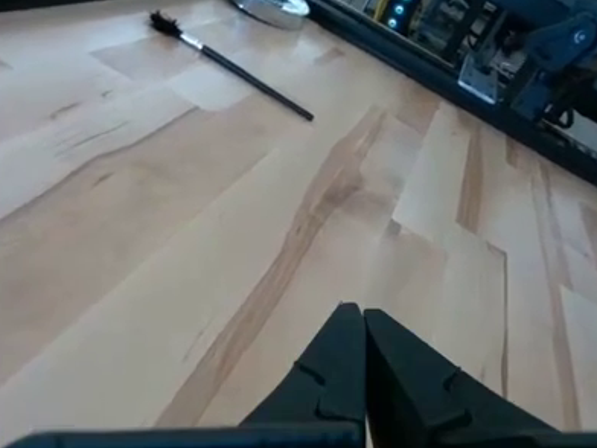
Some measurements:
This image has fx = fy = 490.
Measured from the camera, the surface at <325, 223> is 28.4 cm away.
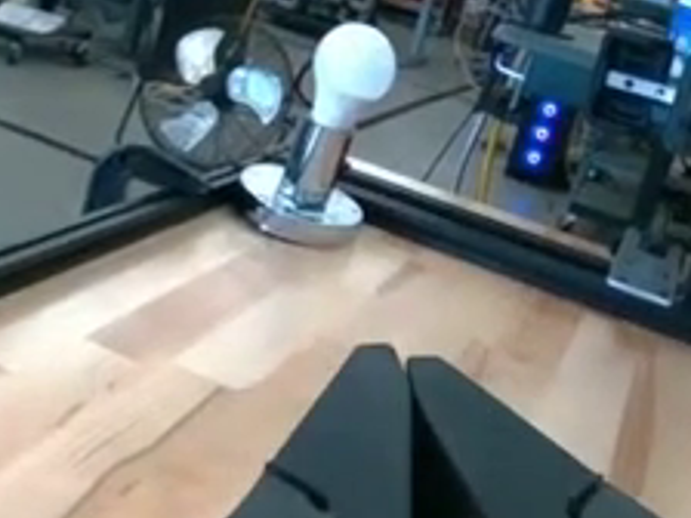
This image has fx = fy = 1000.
Measured from the camera, the surface at <217, 328> is 42.9 cm away.
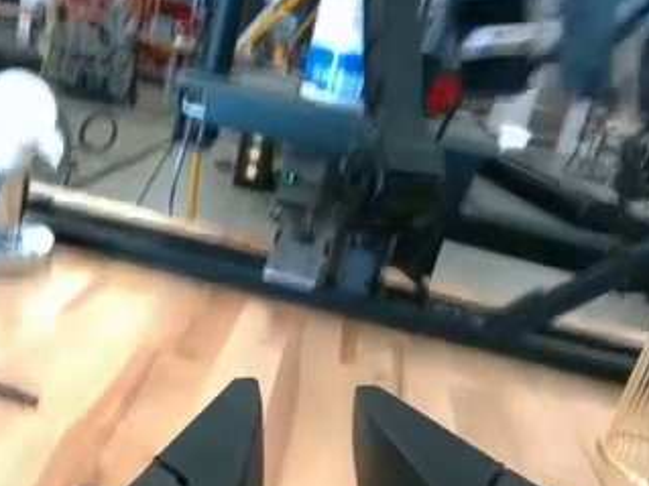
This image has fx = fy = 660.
Measured from the camera, the surface at <27, 417> is 35.0 cm away.
